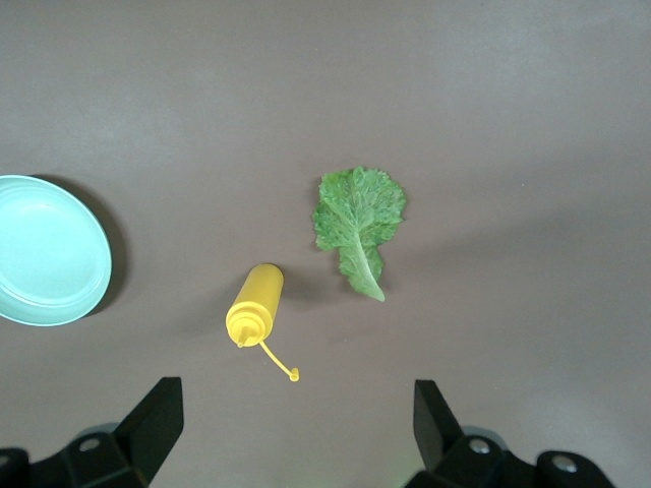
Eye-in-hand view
> You're looking through the wrist camera. How would you move to aim straight at the lettuce leaf at (x=357, y=222)?
51 millimetres right and 51 millimetres up
> Would the lettuce leaf at (x=357, y=222) remain out ahead of the end effector after it moves 200 millimetres forward? Reply YES or NO.
YES
